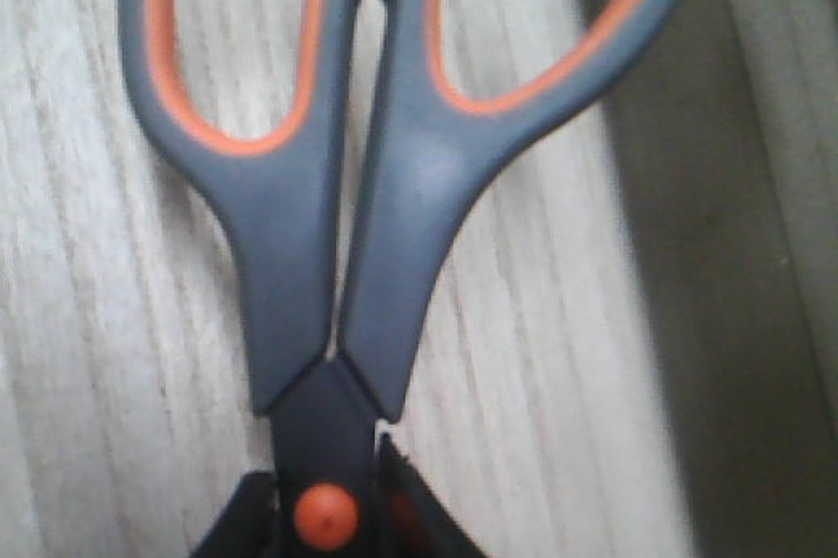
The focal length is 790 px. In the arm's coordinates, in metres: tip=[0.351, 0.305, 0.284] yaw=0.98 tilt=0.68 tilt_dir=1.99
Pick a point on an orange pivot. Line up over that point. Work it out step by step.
Orange pivot: pixel (328, 515)
Spot straight below the gripper: (338, 529)
Error right in the image ≈ -0.005 m
Error up in the image ≈ 0.002 m
Image right, in the arm's axes = (cos(yaw), sin(yaw)) = (cos(0.98), sin(0.98)) = (0.557, 0.830)
Image up, in the arm's axes = (-sin(yaw), cos(yaw)) = (-0.830, 0.557)
Move = error right * image right + error up * image up = -0.005 * (0.557, 0.830) + 0.002 * (-0.830, 0.557) = (-0.004, -0.003) m
Goal = tip + move = (0.351, 0.305) + (-0.004, -0.003) = (0.347, 0.302) m
Length of the move = sqrt((-0.004)^2 + (-0.003)^2) = 0.005 m
Lined up already (within 0.02 m)? 0.005 < 0.02, so yes
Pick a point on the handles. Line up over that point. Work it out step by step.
Handles: pixel (308, 221)
Spot straight below the gripper: (338, 529)
Error right in the image ≈ -0.011 m
Error up in the image ≈ 0.041 m
Image right, in the arm's axes = (cos(yaw), sin(yaw)) = (cos(0.98), sin(0.98)) = (0.557, 0.830)
Image up, in the arm's axes = (-sin(yaw), cos(yaw)) = (-0.830, 0.557)
Move = error right * image right + error up * image up = -0.011 * (0.557, 0.830) + 0.041 * (-0.830, 0.557) = (-0.040, 0.014) m
Goal = tip + move = (0.351, 0.305) + (-0.040, 0.014) = (0.311, 0.319) m
Length of the move = sqrt((-0.040)^2 + 0.014^2) = 0.042 m
Lined up already (within 0.02 m)? 0.042 >= 0.02, so no
